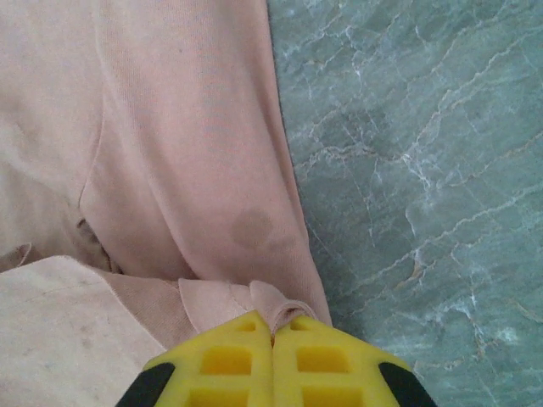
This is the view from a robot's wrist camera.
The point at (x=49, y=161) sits eighteen centimetres from the camera.
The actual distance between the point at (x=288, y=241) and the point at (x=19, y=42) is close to eighteen centimetres.
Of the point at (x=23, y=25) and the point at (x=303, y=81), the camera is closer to the point at (x=303, y=81).
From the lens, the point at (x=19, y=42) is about eighteen centimetres away.
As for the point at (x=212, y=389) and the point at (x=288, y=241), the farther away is the point at (x=288, y=241).
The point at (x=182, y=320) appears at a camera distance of fifteen centimetres.
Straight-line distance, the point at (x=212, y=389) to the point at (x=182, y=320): ten centimetres.
